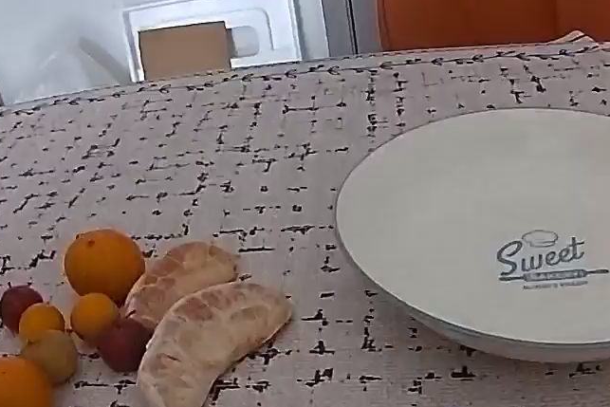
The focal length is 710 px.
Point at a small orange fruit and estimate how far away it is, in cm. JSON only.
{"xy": [9, 394], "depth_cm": 28.9}
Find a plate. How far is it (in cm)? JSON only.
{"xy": [536, 235], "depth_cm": 33.8}
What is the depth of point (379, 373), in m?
0.290
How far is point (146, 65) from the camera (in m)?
1.868
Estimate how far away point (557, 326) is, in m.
0.280
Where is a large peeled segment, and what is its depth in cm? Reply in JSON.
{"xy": [210, 329], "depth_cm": 31.8}
